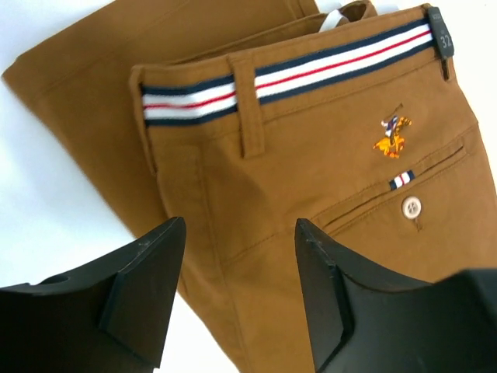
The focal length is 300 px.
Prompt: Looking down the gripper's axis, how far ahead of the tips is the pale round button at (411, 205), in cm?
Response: That'd be 4.0 cm.

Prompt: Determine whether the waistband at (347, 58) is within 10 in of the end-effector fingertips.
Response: yes

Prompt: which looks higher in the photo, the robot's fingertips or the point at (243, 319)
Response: In the photo, the robot's fingertips appear higher than the point at (243, 319).

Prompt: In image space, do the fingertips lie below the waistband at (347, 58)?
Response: Yes.

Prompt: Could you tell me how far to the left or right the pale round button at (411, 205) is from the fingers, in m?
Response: 0.118 m right or so.

